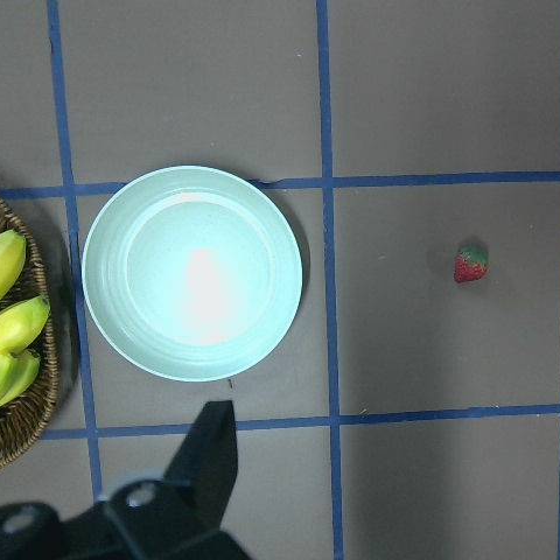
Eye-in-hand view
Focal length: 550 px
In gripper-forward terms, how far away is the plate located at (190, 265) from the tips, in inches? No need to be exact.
around 14 inches
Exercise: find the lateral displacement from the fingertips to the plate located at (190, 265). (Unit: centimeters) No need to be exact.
18 centimeters to the left
